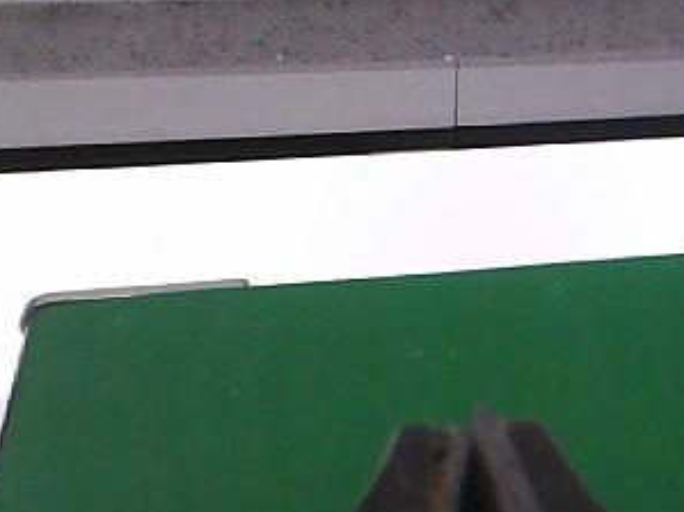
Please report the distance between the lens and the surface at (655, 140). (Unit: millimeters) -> around 596 mm
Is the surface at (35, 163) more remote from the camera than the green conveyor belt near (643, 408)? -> yes
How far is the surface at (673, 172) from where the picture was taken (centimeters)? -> around 57.1 cm
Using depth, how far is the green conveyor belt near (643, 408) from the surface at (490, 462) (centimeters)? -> around 26.9 cm
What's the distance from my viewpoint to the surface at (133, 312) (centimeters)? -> around 41.0 cm
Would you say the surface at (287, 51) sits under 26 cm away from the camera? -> no
